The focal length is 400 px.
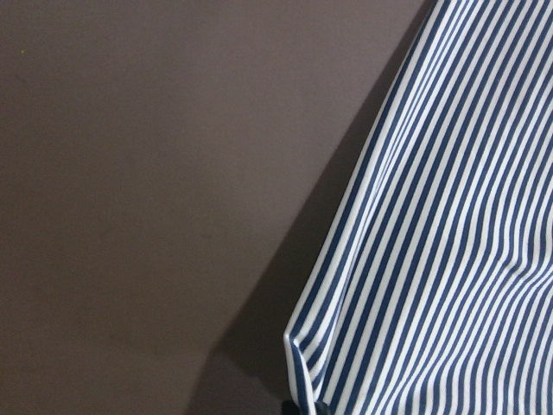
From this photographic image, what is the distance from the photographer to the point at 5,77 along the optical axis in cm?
18.0

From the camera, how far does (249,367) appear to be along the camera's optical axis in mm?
186

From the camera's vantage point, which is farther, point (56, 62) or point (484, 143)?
point (484, 143)

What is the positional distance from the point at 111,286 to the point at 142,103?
0.09 m

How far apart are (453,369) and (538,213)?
95mm

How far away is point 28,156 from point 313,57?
0.466ft

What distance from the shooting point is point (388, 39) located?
0.692ft

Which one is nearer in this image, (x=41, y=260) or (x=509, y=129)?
(x=41, y=260)

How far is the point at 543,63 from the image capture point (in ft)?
0.73

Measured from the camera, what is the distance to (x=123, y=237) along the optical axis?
182 millimetres

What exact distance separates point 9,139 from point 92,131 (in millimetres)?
35

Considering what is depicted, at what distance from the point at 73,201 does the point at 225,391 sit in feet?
0.36

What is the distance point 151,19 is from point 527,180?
21.0 cm

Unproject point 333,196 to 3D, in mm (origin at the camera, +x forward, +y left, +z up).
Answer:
(199, -28, 7)

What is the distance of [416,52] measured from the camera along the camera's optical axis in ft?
0.70

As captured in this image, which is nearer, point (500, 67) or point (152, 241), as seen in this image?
point (152, 241)

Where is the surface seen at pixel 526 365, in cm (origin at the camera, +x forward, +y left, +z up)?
(20.7, -12.9, -8.1)

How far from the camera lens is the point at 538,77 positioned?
0.22 m

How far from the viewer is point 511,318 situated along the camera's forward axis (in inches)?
8.21

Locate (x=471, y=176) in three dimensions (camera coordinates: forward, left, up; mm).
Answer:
(210, -102, 17)

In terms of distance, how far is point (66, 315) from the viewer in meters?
0.18
